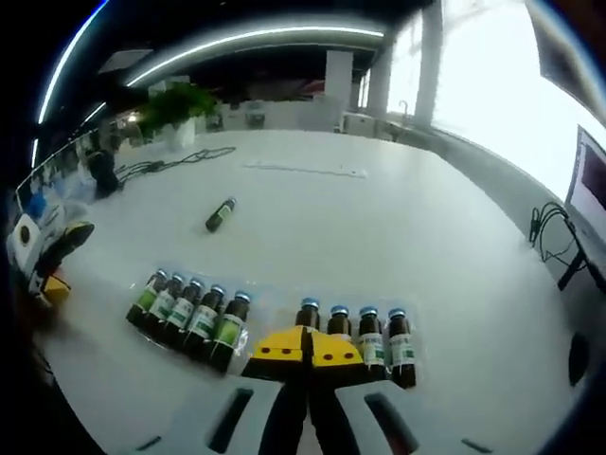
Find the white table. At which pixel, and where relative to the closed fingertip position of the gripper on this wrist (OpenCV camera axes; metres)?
(379, 227), offset (0.082, -0.063, 0.147)

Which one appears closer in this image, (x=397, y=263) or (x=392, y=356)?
(x=392, y=356)

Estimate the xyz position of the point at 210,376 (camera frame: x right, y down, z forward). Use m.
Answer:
(-0.078, 0.110, 0.109)

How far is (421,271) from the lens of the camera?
210mm

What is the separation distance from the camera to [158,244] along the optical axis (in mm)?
218

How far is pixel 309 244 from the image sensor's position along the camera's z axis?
0.786 feet

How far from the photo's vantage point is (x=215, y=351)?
11.2cm

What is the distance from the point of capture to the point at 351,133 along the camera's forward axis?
2.554m

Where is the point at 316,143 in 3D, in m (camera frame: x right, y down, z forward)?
(0.011, -0.320, 0.669)

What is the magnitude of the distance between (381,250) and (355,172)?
0.877 feet

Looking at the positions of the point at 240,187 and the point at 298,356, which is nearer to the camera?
the point at 298,356

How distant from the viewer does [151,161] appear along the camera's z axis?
55.8 centimetres

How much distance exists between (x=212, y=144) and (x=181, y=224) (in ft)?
1.915

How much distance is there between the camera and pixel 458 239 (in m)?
0.263

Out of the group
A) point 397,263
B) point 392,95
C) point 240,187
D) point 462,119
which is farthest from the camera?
point 392,95

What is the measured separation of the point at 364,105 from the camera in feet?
13.391

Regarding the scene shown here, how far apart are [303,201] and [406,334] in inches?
9.76

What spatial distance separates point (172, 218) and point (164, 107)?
64.3 cm

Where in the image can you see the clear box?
[284, 313]
